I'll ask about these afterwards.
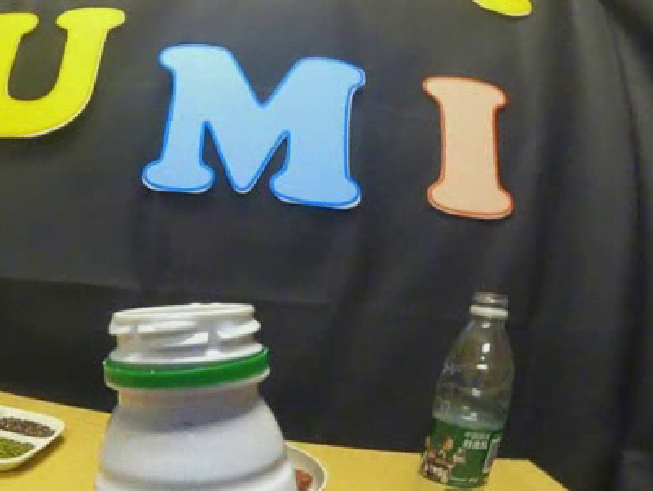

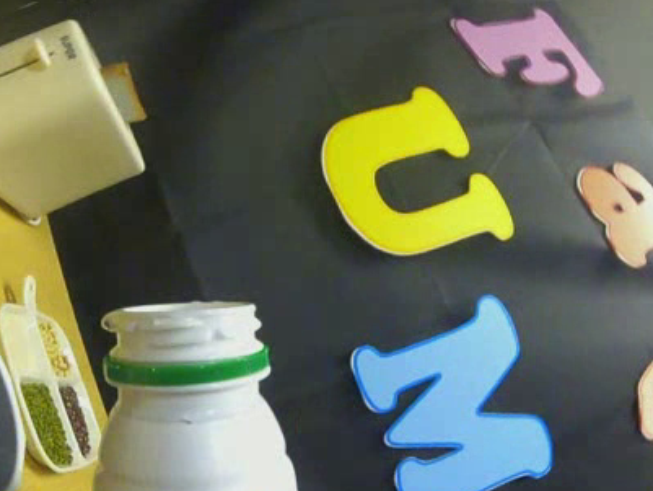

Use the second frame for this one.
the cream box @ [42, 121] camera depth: 16.3 in.
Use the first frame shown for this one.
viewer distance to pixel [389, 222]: 31.1 in.
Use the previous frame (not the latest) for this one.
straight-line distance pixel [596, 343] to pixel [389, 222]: 15.8 in.
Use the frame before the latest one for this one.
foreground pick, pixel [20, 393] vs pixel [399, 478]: Pixel [399, 478].
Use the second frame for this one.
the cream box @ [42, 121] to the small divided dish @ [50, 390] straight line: 10.7 in.
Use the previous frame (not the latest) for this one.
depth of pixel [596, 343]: 30.6 in.
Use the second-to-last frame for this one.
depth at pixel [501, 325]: 15.9 in.
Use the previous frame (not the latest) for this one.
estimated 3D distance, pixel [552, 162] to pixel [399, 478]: 24.8 in.
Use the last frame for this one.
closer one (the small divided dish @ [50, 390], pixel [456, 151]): The small divided dish @ [50, 390].
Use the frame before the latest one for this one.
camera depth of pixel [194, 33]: 30.5 in.
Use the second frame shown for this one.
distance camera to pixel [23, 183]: 18.5 in.
